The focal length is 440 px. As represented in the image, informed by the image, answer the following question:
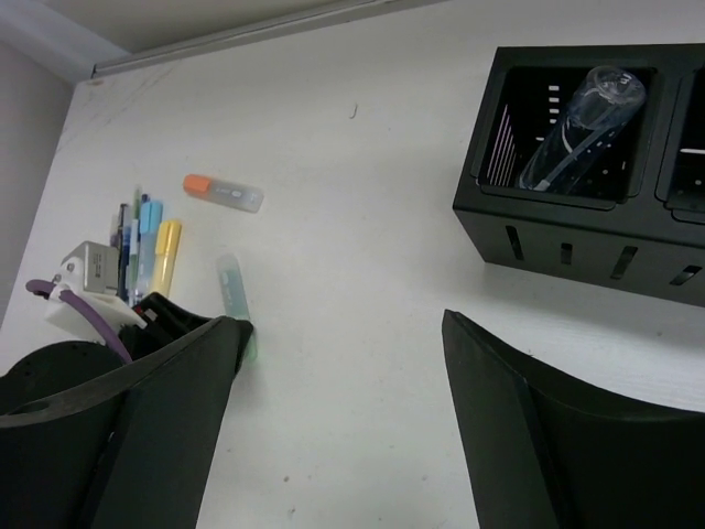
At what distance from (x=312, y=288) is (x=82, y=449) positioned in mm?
363

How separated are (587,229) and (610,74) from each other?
8.1 centimetres

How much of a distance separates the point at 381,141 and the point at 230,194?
0.18m

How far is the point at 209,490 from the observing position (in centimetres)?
42.2

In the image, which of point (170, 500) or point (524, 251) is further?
point (524, 251)

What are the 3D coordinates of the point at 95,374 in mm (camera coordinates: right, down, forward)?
(-144, 59, 239)

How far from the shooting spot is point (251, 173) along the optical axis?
49.9 cm

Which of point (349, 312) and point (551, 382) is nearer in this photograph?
point (551, 382)

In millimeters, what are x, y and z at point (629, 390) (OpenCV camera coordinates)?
(193, 86, 302)

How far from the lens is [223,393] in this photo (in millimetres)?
132

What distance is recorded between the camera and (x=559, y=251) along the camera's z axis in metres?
0.27

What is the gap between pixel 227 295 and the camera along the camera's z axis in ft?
1.54

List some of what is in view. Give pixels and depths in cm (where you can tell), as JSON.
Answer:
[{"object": "clear bottle", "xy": [578, 132]}, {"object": "black organizer box", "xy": [573, 237], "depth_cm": 23.6}]

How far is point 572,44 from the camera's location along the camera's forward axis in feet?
1.24

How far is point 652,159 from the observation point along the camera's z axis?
21.2cm

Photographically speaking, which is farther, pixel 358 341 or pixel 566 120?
pixel 358 341

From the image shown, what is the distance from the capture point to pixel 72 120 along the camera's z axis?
690mm

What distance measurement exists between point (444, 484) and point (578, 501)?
307 mm
